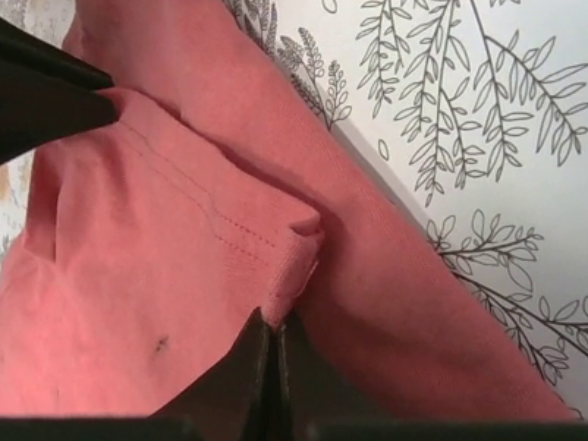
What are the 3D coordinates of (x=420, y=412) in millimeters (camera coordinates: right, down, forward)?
(28, 42, 125)

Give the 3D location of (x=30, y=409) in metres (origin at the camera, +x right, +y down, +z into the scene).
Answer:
(-0.143, 0.103, 0.304)

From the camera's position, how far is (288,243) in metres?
0.144

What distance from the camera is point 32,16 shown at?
35.0 centimetres

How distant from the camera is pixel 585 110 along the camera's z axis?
10.8cm

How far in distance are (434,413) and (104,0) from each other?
0.618 ft

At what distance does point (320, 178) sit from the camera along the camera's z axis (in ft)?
0.482

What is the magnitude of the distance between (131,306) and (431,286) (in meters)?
0.123

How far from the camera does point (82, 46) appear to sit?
0.782 ft

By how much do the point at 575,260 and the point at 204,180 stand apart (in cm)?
10.5

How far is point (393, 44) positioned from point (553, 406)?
8.9 centimetres

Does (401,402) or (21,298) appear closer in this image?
(401,402)

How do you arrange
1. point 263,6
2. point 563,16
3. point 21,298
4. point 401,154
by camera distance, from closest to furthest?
point 563,16 → point 401,154 → point 263,6 → point 21,298

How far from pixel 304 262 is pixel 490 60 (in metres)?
0.062

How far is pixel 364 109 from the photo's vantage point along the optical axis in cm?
14.8

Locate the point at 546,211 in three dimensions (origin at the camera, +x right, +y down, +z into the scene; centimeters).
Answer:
(4.9, -0.2, 11.2)

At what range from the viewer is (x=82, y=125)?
0.208 metres

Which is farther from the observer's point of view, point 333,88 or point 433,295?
point 333,88

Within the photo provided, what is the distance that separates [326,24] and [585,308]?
9.9 centimetres

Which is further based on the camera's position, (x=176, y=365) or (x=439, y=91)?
(x=176, y=365)

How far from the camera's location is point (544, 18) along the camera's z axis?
11.5 cm

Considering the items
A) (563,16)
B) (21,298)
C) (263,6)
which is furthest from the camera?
(21,298)

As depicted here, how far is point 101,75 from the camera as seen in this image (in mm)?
217
